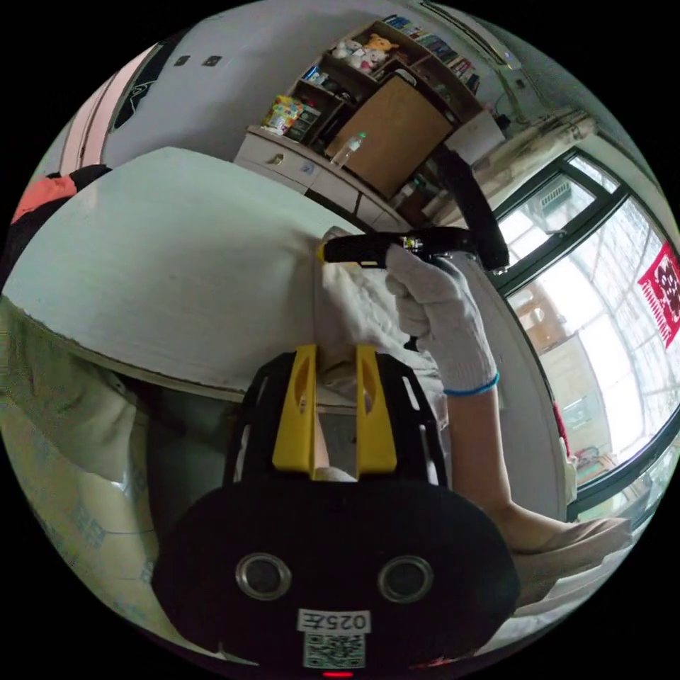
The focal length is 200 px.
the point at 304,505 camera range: 4.4 centimetres.
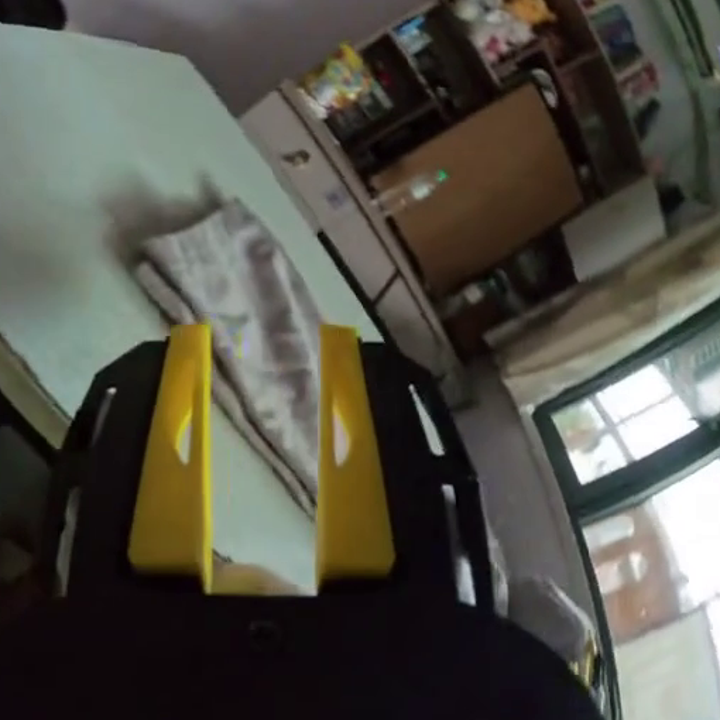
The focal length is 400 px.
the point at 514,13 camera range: 107.3 centimetres.
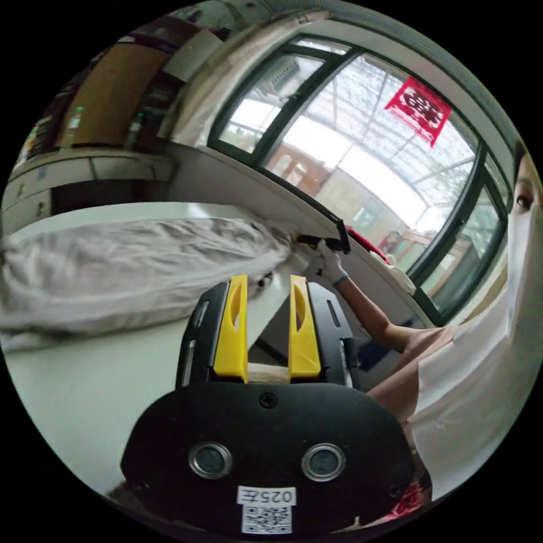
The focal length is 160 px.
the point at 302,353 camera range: 6.7 centimetres.
